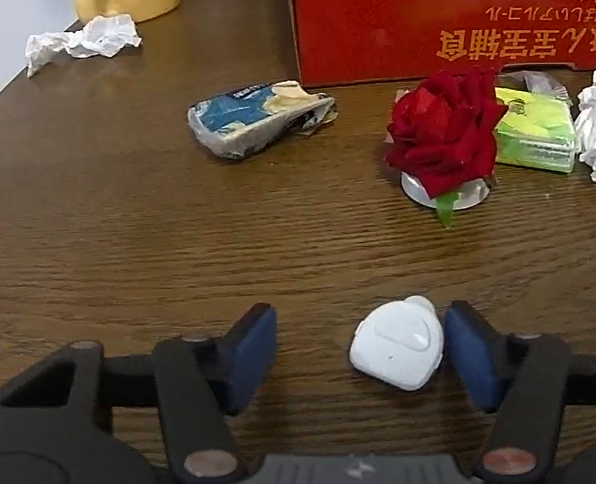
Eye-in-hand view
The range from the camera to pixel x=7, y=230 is 23.7 centimeters.
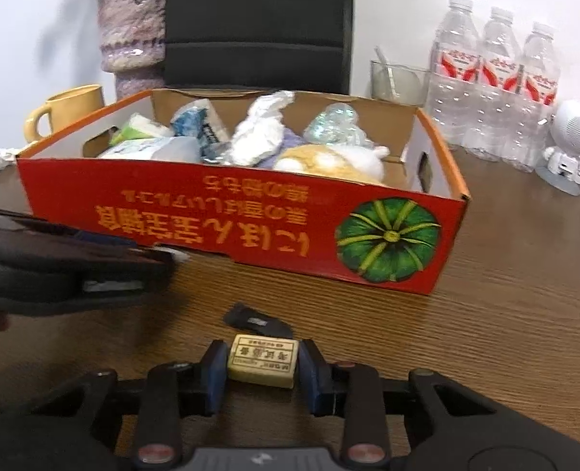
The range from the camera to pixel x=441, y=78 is 42.3 centimeters.
